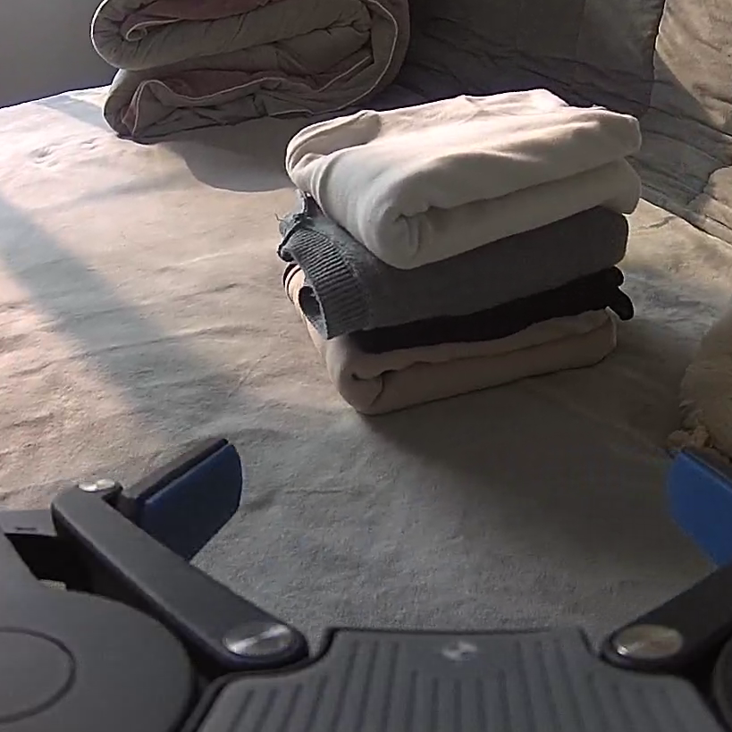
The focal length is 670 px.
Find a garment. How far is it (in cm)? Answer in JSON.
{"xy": [438, 180], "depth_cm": 32.2}
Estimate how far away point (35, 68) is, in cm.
198.0
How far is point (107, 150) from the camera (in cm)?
84.8
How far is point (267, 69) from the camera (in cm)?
96.6
